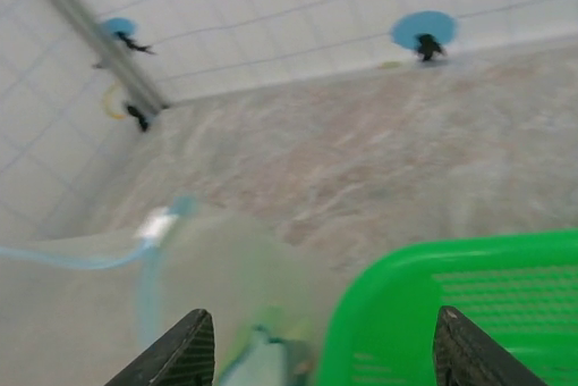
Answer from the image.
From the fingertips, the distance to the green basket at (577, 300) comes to 24.8 centimetres.
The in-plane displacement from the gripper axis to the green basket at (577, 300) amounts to 16.2 centimetres right and 12.2 centimetres down.
